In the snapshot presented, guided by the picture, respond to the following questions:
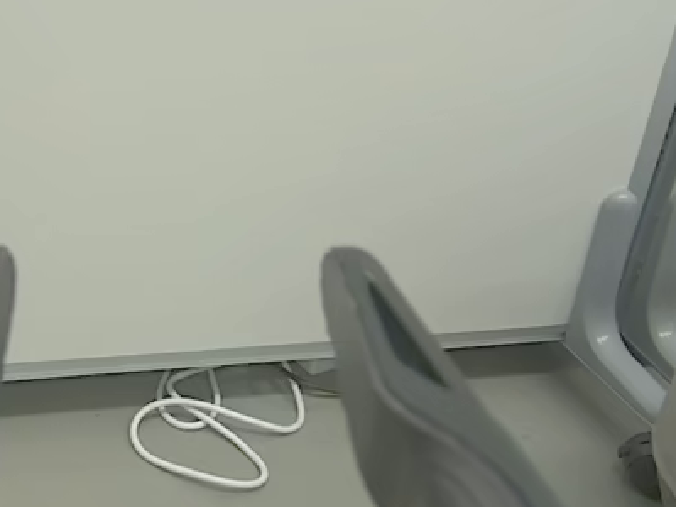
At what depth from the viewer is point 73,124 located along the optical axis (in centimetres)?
67.9

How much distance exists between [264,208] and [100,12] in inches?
9.44

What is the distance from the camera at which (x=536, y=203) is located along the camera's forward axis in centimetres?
87.7

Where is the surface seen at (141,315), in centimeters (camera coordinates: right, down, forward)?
(-19.2, 6.0, 79.6)

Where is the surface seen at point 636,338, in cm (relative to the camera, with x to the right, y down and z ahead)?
(32.4, 9.2, 98.4)

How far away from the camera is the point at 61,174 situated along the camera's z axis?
69.7 centimetres

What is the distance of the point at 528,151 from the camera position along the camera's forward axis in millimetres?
841

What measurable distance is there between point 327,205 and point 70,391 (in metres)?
0.348

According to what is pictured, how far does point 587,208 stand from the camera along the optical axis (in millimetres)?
900

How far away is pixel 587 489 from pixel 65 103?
61.5 centimetres

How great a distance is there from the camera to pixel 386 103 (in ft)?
2.508

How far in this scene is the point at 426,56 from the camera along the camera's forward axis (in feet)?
2.476

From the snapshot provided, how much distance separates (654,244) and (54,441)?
660 mm

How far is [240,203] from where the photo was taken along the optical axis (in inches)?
30.30

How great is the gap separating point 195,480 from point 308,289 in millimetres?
216

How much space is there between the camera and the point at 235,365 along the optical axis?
95.0 cm

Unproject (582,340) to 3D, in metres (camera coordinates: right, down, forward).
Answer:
(0.260, 0.092, 0.958)
